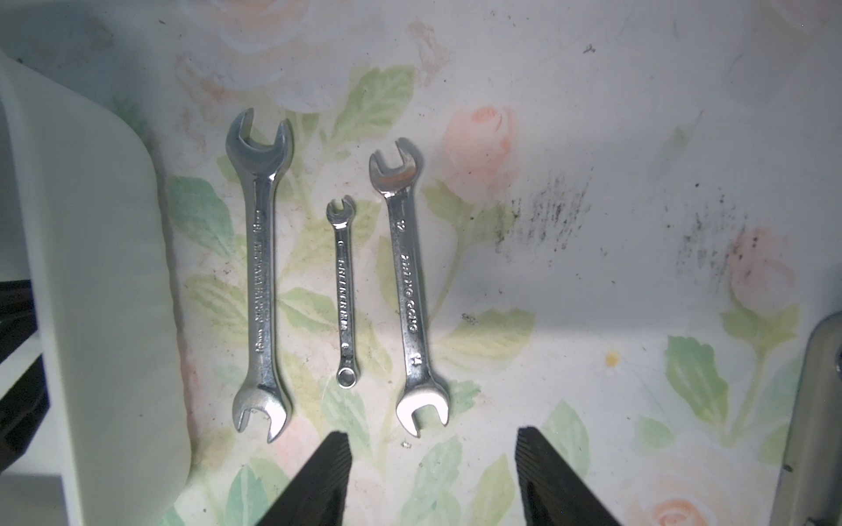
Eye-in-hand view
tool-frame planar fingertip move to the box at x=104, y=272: 13.9 cm left, 3.0 cm up
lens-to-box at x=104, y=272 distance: 12.7 cm
